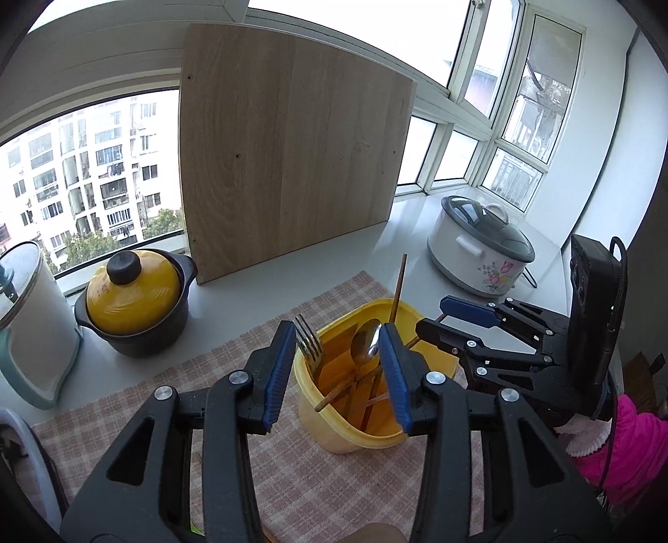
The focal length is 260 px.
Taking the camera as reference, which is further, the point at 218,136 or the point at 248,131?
the point at 248,131

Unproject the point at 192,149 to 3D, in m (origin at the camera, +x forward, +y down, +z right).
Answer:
(0.286, -0.155, -0.195)

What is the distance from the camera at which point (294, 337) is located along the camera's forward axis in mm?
112

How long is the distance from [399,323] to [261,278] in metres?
0.272

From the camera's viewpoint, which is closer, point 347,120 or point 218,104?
point 218,104

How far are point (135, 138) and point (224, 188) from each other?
194mm

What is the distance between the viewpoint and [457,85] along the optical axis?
2.443 feet

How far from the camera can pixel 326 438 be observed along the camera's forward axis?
0.703 ft

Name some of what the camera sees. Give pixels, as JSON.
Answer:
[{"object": "metal fork", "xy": [308, 346]}, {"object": "yellow utensil holder", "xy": [378, 435]}, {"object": "metal spoon", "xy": [365, 341]}]

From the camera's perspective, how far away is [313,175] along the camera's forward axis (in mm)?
467

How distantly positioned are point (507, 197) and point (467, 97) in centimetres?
82.4

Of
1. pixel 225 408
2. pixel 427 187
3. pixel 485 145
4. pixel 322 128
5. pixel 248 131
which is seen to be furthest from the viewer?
pixel 485 145

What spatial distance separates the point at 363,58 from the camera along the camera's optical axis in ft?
1.266

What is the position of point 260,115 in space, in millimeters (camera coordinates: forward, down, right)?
(329, -222, -113)

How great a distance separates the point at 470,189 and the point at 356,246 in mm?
1204

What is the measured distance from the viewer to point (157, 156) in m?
0.337

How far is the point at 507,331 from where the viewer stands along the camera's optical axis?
7.31 inches

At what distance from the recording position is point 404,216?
2.625 ft
